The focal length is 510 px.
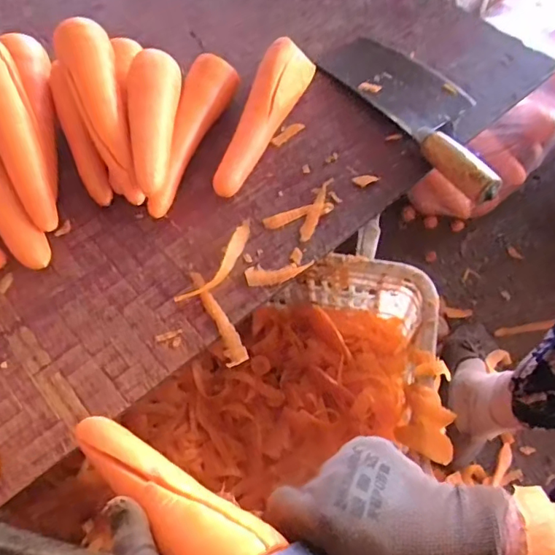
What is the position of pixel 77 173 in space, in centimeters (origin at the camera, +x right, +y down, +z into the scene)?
(-20.8, -10.7, 54.3)

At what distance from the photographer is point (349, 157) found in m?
0.549

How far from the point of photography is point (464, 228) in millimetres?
911

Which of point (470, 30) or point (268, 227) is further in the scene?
point (470, 30)

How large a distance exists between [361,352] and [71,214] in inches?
14.20

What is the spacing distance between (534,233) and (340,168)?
1.725ft

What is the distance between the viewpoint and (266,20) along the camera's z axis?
66.3 cm

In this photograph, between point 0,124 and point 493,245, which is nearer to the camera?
point 0,124

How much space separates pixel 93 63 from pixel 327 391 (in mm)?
430

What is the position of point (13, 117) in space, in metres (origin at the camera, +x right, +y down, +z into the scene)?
(-0.257, -0.155, 0.512)

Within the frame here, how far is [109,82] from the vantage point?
0.524 meters

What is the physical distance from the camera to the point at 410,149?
0.540m

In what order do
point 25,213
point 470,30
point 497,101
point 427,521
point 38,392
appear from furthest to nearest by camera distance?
1. point 470,30
2. point 497,101
3. point 25,213
4. point 38,392
5. point 427,521

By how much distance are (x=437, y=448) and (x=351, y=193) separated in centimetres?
26.0

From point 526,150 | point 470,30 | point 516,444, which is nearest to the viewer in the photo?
point 470,30

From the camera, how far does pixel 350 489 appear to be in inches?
11.70

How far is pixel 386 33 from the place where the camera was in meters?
0.626

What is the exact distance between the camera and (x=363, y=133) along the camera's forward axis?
1.840 feet

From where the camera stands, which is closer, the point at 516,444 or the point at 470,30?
the point at 470,30

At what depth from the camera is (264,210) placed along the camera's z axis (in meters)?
0.523

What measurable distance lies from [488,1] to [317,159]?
684mm

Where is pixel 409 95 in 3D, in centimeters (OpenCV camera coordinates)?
(14.3, -19.6, 57.1)

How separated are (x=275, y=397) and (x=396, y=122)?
34.2cm
